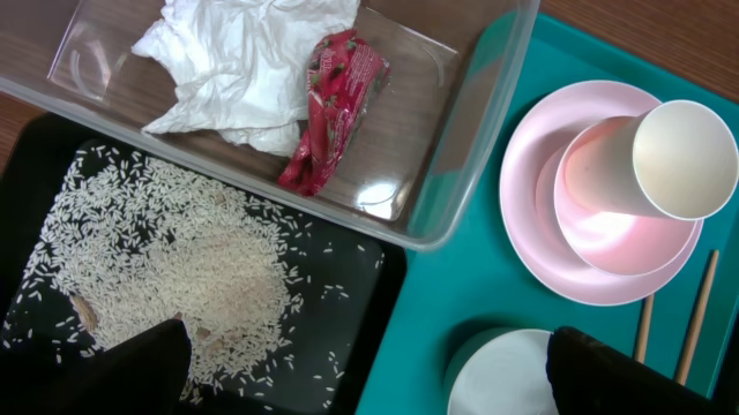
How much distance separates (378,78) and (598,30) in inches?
8.75

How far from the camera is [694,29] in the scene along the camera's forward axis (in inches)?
13.88

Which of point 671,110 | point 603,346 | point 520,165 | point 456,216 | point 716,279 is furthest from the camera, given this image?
point 716,279

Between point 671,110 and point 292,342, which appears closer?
point 671,110

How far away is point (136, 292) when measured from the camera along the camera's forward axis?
11.03 inches

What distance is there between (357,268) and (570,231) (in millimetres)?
184

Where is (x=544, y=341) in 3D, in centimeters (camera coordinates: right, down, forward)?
(14.1, 10.8, 30.2)

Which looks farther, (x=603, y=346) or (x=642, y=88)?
(x=642, y=88)

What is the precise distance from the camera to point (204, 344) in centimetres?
28.6

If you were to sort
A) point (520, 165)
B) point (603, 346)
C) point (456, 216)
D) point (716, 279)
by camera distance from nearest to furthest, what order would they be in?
1. point (603, 346)
2. point (456, 216)
3. point (520, 165)
4. point (716, 279)

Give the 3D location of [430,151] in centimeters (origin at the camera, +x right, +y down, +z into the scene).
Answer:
(4.9, -4.7, 31.1)

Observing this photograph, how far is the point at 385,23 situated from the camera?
0.309m

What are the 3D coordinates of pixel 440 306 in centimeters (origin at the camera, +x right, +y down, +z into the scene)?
(5.8, 8.0, 30.9)

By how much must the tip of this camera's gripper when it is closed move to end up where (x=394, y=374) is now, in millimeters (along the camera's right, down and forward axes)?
(20, 101, 208)

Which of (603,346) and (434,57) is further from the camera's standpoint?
(434,57)

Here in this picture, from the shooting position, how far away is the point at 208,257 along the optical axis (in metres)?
0.287

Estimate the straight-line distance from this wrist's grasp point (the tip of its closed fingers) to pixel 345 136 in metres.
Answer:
0.177

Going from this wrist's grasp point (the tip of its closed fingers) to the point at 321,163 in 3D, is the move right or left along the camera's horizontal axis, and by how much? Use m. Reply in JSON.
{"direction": "left", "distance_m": 0.030}

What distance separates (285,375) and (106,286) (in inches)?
5.93

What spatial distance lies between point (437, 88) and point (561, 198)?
141mm

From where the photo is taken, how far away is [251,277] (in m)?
0.291

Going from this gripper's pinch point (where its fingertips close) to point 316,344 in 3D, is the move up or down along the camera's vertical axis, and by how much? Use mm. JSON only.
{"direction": "down", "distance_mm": 74}

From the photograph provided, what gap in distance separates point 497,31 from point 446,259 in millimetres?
181

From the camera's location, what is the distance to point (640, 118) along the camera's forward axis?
0.238 m

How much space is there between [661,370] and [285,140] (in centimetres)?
38.4

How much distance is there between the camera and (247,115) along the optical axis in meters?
0.268

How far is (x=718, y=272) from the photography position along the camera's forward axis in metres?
0.340
